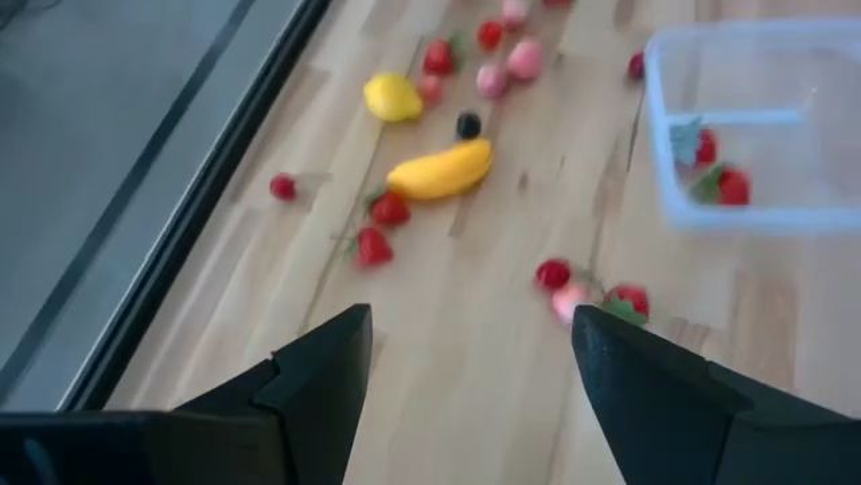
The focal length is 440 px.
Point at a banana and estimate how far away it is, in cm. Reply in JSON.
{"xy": [440, 174], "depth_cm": 36.4}
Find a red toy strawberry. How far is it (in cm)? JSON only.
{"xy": [626, 301], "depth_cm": 30.9}
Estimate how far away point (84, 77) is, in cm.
187.0
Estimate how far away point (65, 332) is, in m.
1.392
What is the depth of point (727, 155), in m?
0.364
